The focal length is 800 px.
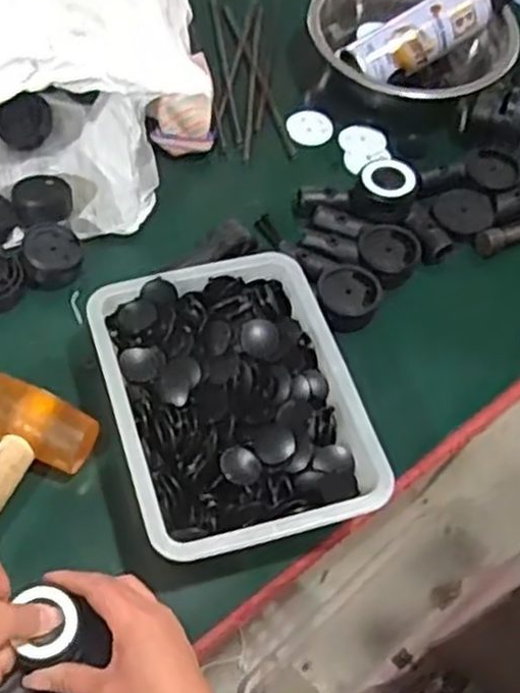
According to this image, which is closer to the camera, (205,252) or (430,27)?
(205,252)

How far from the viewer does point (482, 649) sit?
42.96 inches

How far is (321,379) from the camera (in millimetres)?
626

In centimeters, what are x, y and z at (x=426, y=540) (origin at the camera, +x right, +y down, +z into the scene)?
(29.6, 35.1, 145.0)

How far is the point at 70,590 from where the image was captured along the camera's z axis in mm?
508

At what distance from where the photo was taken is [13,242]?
28.20 inches

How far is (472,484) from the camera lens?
5.168 ft

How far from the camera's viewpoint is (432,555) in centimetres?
144.5

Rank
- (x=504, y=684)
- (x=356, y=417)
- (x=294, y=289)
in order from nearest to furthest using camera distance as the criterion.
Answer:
(x=356, y=417) → (x=294, y=289) → (x=504, y=684)

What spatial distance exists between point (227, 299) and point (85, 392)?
0.141 meters

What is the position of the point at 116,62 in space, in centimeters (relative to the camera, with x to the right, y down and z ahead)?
(-10.6, -20.6, 59.0)

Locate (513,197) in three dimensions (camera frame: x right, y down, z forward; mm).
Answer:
(228, -134, 774)

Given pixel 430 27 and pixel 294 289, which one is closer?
pixel 294 289

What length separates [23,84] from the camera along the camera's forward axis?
584 mm

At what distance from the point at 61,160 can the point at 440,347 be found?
0.404 m

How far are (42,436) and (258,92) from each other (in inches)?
18.06

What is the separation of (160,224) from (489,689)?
0.836 meters

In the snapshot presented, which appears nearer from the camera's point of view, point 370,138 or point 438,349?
point 438,349

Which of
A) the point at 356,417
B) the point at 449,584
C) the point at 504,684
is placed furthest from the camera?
the point at 449,584

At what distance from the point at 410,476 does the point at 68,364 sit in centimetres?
29.8

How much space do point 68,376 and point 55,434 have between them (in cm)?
8.6

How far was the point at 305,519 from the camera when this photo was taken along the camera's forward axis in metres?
0.546

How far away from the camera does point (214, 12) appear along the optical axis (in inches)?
36.10
